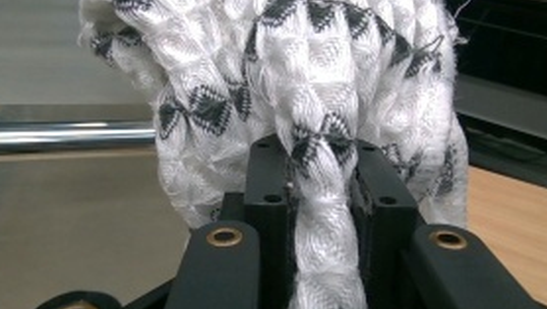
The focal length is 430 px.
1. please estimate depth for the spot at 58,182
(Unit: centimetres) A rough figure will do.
Roughly 40 centimetres.
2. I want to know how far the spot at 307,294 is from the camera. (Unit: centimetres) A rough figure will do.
Depth: 8 centimetres.
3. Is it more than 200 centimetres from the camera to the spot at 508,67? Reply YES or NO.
NO
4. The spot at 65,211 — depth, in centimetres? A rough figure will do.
It's about 36 centimetres away.
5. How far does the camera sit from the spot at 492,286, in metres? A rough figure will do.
Roughly 0.06 metres from the viewpoint.
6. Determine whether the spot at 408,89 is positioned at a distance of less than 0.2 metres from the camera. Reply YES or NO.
YES
